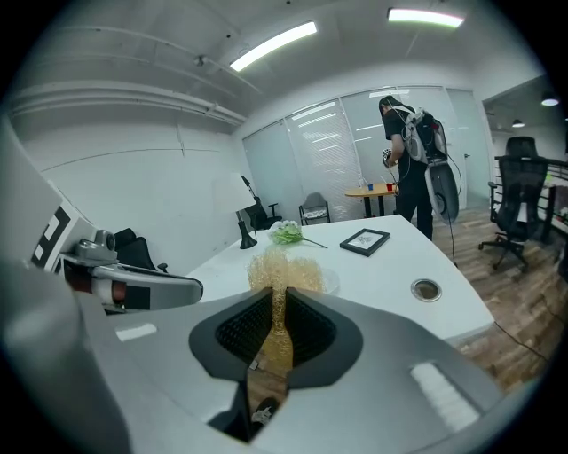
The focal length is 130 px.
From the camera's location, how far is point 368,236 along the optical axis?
41.9cm

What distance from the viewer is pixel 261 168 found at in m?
2.744

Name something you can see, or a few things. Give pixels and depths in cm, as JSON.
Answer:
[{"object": "scrubber", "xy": [282, 273], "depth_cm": 11.3}, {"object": "plate", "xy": [334, 282], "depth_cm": 28.9}]

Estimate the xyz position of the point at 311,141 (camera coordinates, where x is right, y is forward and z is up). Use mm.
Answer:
(529, 2159, 1471)

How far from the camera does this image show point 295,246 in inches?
20.89

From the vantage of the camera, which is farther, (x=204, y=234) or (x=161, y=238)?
(x=204, y=234)

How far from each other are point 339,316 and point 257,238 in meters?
0.714

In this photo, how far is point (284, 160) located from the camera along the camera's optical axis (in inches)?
98.08

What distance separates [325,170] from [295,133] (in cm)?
91.3

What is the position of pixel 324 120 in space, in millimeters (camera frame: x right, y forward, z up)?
(732, 1945, 1804)

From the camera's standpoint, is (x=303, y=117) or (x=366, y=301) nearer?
(x=366, y=301)

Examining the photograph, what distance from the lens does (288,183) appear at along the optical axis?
2590 mm

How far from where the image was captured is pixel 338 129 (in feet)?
6.254

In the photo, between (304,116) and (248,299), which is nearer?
(248,299)

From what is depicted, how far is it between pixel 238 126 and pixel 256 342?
3.566 meters

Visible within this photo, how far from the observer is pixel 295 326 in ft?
0.284

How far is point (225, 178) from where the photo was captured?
55.7 centimetres

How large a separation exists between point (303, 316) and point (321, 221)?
2.259m
